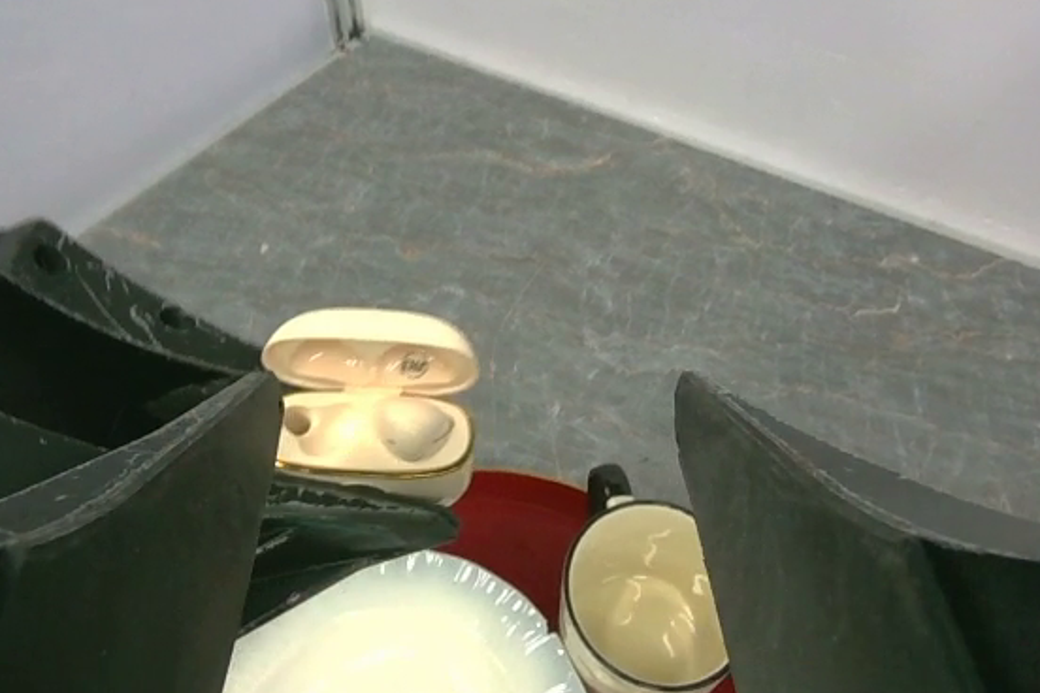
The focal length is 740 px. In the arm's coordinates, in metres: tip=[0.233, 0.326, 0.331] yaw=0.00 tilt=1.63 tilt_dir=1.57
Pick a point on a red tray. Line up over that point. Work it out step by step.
Red tray: pixel (520, 518)
Spot straight below the gripper: below the image
Gap right in the image ≈ 0.014 m
Gap up in the image ≈ 0.127 m
Image right, in the arm's axes = (cos(yaw), sin(yaw)) = (cos(0.00), sin(0.00)) = (1.000, 0.000)
Image up, in the arm's axes = (-sin(yaw), cos(yaw)) = (0.000, 1.000)
Move = gap right · image right + gap up · image up = 0.014 · (1.000, 0.000) + 0.127 · (0.000, 1.000) = (0.014, 0.127) m
New position = tip + move = (0.233, 0.326) + (0.014, 0.127) = (0.247, 0.453) m
Distance to move = √(0.014² + 0.127²) = 0.128 m
Lined up to begin with (within 0.02 m)? 0.128 ≥ 0.02, so no
